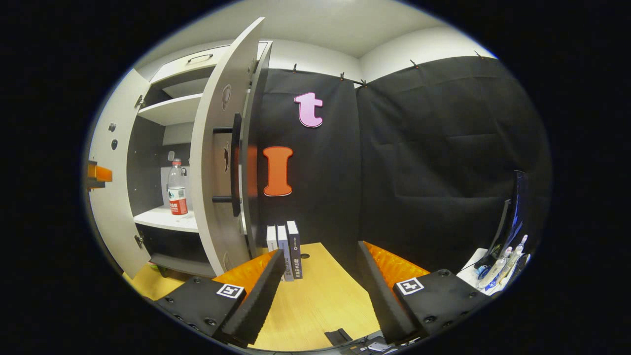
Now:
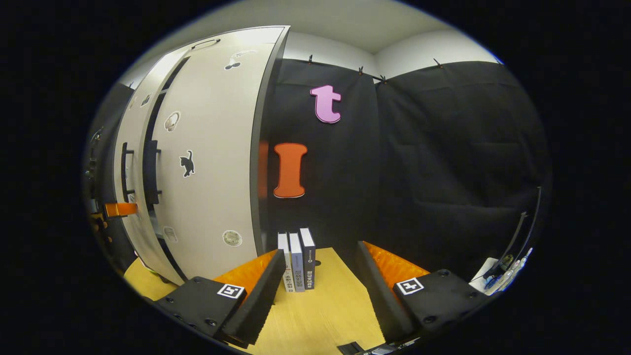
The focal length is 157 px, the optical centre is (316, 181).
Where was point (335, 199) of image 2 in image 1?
[321, 199]
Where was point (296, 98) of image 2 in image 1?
[281, 105]
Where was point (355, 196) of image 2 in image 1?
[340, 195]
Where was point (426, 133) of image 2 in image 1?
[404, 132]
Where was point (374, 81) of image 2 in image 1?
[355, 85]
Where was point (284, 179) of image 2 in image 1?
[273, 179]
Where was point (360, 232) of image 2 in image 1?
[345, 226]
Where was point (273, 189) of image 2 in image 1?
[263, 188]
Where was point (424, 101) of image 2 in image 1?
[401, 102]
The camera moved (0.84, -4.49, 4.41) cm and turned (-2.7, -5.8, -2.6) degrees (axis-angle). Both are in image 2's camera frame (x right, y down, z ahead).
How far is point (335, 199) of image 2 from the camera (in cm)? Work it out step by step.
In image 1: (321, 199)
Lens distortion: small
With the camera's turn undone = (321, 199) rotated by (2.7, 5.8, 2.6) degrees = (336, 192)
Disparity in y = 192 - 199 = -7 px, too small to triangulate
Depth: about 99.3 cm
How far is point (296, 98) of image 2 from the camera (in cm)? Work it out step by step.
In image 1: (281, 105)
Lens distortion: too large to triangulate
Depth: about 82.8 cm
